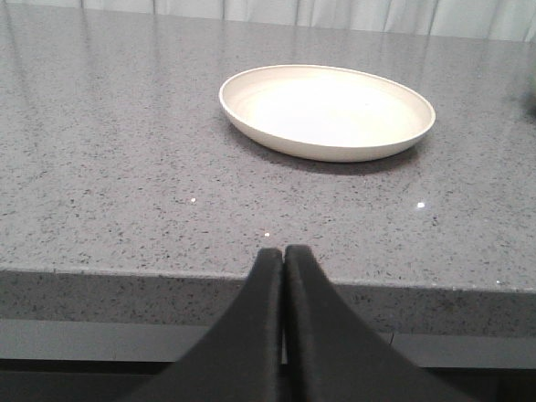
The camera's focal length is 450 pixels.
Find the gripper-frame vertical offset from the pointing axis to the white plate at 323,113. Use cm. down 4.7cm
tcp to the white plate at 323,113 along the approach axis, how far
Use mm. 332mm
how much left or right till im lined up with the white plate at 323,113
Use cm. right 4.8cm
